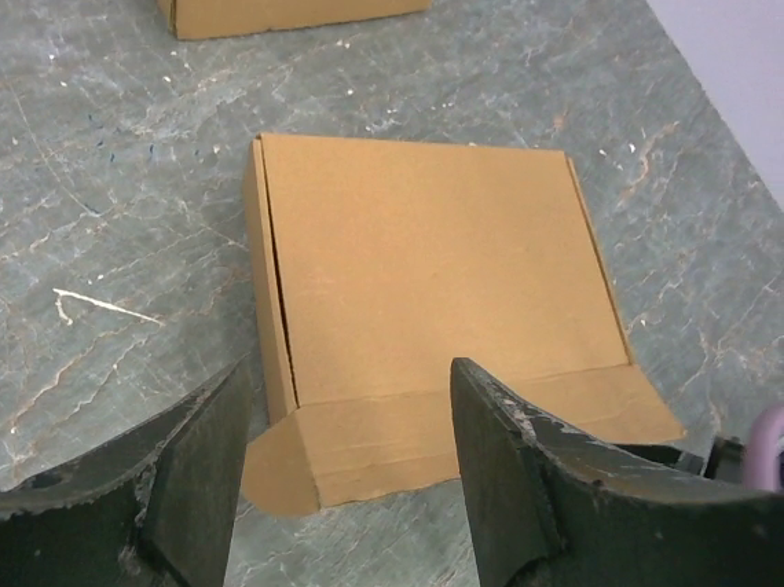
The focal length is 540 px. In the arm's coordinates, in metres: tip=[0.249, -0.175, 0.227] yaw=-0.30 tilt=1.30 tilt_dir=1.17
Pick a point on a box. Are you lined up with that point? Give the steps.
Box: at (204, 6)
Going straight down, the gripper lands at: (235, 459)
Offset right in the image: about -0.056 m
Offset up in the image: about 0.326 m
Image right, in the arm's axes = (cos(yaw), sin(yaw)) = (cos(-0.30), sin(-0.30)) = (0.955, -0.296)
Image up, in the arm's axes = (-sin(yaw), cos(yaw)) = (0.296, 0.955)
Move = offset right * image right + offset up * image up = -0.056 * (0.955, -0.296) + 0.326 * (0.296, 0.955) = (0.043, 0.328) m
Goal = tip + move = (0.249, -0.175) + (0.043, 0.328) = (0.292, 0.153) m
Distance to move = sqrt(0.043^2 + 0.328^2) = 0.331 m
Lined up (within 0.02 m)? 0.331 >= 0.02, so no
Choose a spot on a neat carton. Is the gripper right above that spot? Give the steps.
Neat carton: at (406, 257)
Going straight down, the gripper lands at: (235, 459)
Offset right in the image: about 0.092 m
Offset up in the image: about 0.124 m
Image right, in the arm's axes = (cos(yaw), sin(yaw)) = (cos(-0.30), sin(-0.30)) = (0.955, -0.296)
Image up, in the arm's axes = (-sin(yaw), cos(yaw)) = (0.296, 0.955)
Move = offset right * image right + offset up * image up = 0.092 * (0.955, -0.296) + 0.124 * (0.296, 0.955) = (0.125, 0.091) m
Goal = tip + move = (0.249, -0.175) + (0.125, 0.091) = (0.374, -0.084) m
Distance to move = sqrt(0.125^2 + 0.091^2) = 0.155 m
Lined up (within 0.02 m)? 0.155 >= 0.02, so no
